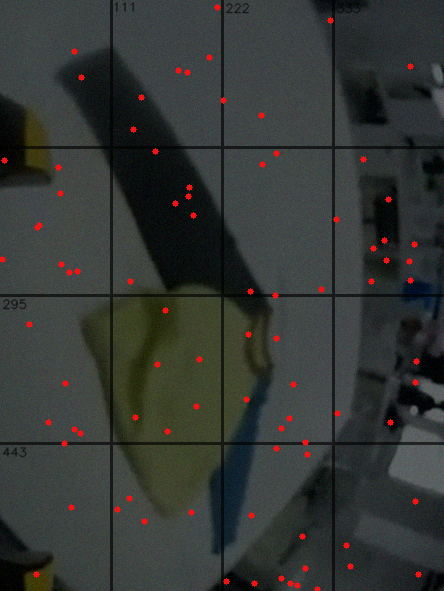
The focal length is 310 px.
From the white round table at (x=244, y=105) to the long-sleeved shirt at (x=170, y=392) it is 48.0 centimeters.
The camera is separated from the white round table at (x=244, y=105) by 46.9 centimeters.
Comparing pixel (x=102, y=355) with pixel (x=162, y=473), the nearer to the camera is pixel (x=102, y=355).
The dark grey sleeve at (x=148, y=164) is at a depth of 33.9 centimeters.
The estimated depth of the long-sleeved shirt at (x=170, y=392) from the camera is 39.2 centimeters.
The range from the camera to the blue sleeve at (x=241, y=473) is 56.5 centimeters.
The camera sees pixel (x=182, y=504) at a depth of 43.1 centimeters.
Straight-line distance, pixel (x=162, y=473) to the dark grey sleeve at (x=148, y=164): 41.4 centimeters.
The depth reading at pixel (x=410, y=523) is 270.9 centimeters.
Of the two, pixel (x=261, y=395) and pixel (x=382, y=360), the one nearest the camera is pixel (x=261, y=395).
